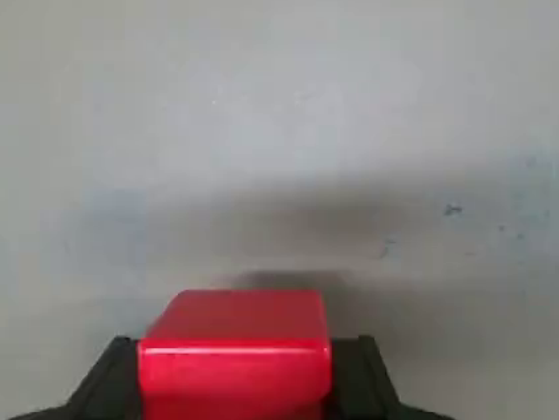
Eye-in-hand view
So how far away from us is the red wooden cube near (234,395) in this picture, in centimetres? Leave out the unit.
12.5
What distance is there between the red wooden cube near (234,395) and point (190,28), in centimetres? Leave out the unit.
16.6
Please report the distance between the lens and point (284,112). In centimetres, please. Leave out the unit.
23.0
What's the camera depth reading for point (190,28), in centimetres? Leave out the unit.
22.9
